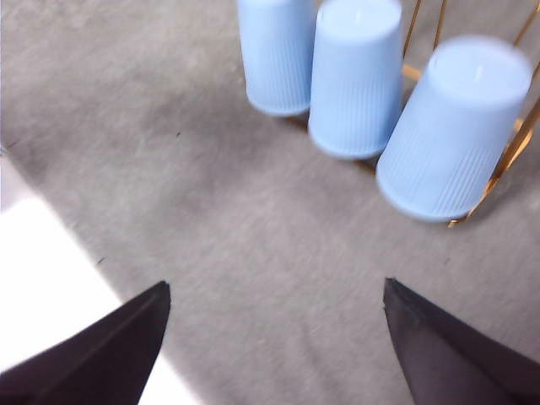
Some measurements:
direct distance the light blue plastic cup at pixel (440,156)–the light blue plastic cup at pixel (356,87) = 3 inches
